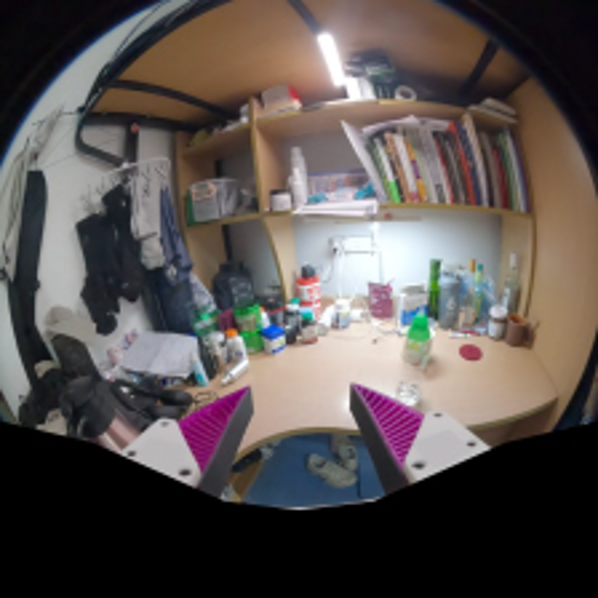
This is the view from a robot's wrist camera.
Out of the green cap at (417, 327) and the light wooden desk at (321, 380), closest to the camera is the green cap.
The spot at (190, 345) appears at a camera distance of 63.9 centimeters.
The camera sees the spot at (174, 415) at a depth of 45.2 centimeters.
